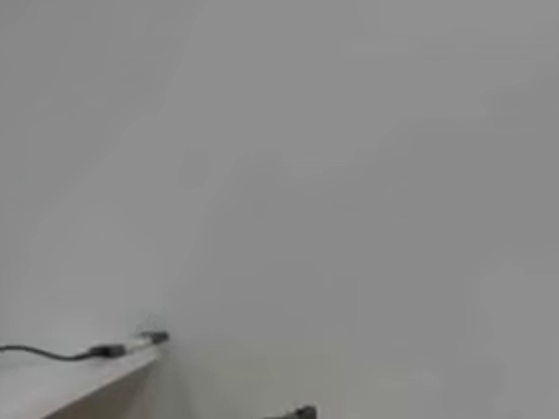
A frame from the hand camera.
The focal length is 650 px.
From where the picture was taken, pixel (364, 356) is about 71.8 centimeters away.
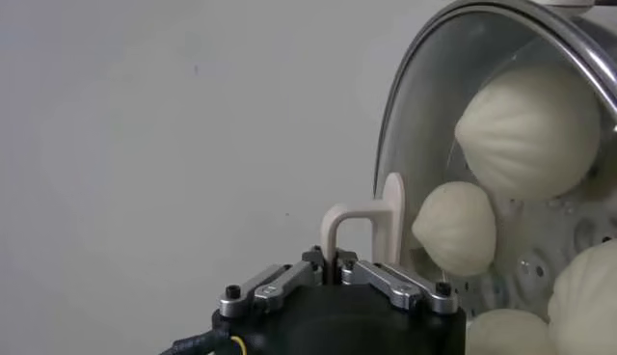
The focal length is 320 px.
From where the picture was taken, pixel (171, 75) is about 48.7 centimeters away.
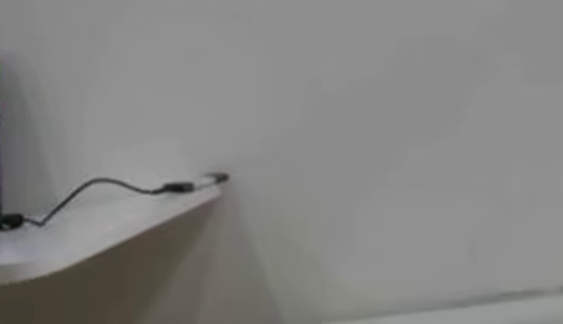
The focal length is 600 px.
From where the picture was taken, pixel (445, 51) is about 70.4 centimeters away.
